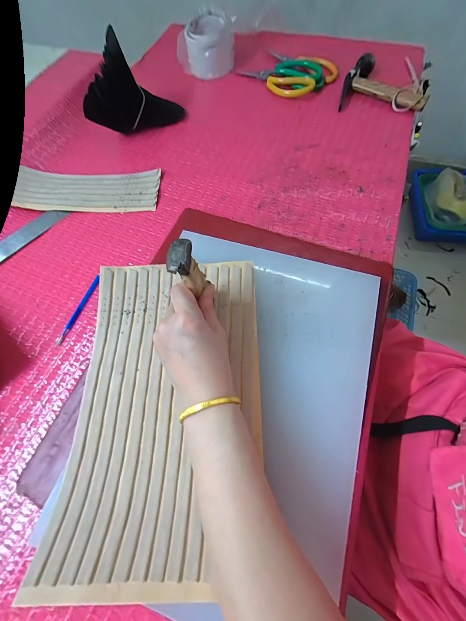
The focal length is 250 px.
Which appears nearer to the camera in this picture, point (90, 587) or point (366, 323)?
point (90, 587)

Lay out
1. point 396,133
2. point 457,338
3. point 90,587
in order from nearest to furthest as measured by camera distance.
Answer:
point 90,587 < point 396,133 < point 457,338

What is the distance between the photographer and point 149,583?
185 mm

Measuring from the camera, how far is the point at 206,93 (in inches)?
20.59

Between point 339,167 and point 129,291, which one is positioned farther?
point 339,167

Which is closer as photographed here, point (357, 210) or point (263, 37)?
point (357, 210)

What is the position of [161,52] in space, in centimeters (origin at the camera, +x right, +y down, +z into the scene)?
(-15.2, -55.0, 52.9)

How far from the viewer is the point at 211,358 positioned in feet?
0.67

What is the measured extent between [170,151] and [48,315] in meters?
0.35

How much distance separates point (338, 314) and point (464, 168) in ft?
5.05

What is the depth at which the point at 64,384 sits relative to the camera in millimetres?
311

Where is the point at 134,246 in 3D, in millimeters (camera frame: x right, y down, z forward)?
(-153, -100, 386)

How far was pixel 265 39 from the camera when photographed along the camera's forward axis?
1.764 feet

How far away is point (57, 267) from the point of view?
37.8 centimetres

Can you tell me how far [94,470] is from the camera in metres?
0.23

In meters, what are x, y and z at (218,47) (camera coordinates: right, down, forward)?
(-0.031, -0.537, 0.507)

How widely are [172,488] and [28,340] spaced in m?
0.27

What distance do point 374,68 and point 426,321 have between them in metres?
0.96

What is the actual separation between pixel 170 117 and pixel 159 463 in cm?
58.1

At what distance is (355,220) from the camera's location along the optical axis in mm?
380

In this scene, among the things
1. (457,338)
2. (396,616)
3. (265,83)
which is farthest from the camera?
(457,338)

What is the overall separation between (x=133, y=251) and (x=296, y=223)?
0.26 meters

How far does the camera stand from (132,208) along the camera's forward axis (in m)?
0.41
